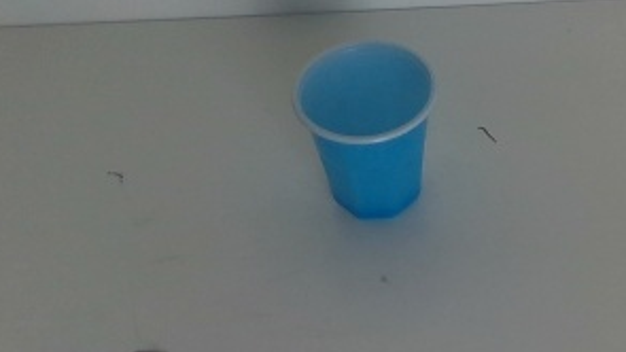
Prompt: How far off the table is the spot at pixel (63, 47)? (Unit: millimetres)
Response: 0 millimetres

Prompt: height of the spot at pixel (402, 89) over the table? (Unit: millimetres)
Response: 63 millimetres

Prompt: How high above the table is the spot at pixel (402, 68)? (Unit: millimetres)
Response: 71 millimetres

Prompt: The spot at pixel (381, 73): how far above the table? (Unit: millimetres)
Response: 67 millimetres

